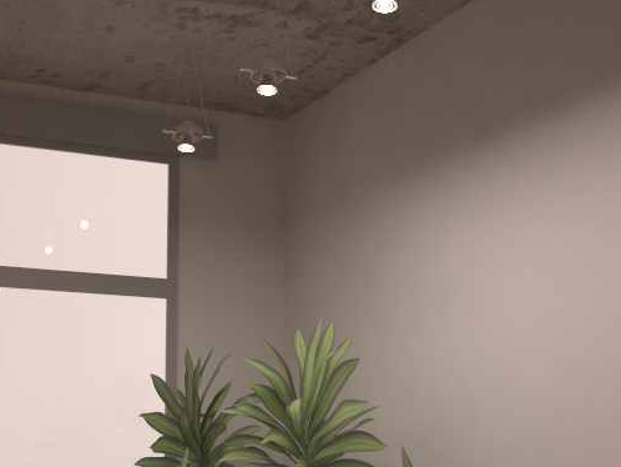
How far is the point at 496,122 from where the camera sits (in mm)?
4291

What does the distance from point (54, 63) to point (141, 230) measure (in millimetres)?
916

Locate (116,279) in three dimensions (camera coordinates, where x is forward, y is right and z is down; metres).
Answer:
(5.37, -0.95, 0.22)

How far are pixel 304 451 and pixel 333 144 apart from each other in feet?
6.36

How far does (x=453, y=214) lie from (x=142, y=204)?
1748 mm

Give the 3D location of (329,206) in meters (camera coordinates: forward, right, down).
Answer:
(5.43, 0.09, -0.13)

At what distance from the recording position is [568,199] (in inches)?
153

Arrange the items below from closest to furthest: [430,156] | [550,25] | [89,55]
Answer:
[550,25] < [430,156] < [89,55]

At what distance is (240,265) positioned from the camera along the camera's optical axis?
571 centimetres

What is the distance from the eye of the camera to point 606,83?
3.78 meters

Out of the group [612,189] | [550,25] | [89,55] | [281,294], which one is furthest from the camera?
[281,294]

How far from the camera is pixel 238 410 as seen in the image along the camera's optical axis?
157 inches

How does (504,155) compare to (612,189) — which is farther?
(504,155)

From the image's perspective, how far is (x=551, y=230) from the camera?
393 centimetres

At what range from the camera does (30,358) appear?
201 inches

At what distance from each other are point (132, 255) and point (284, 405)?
180cm

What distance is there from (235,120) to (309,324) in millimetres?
1166

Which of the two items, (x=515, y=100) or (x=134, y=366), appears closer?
(x=515, y=100)

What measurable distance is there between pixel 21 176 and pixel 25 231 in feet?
0.87

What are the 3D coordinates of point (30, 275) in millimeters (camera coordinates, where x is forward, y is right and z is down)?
(5176, -1332, 196)

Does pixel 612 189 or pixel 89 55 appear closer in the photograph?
pixel 612 189

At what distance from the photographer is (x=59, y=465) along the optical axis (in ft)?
16.6

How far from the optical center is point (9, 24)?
15.3 feet
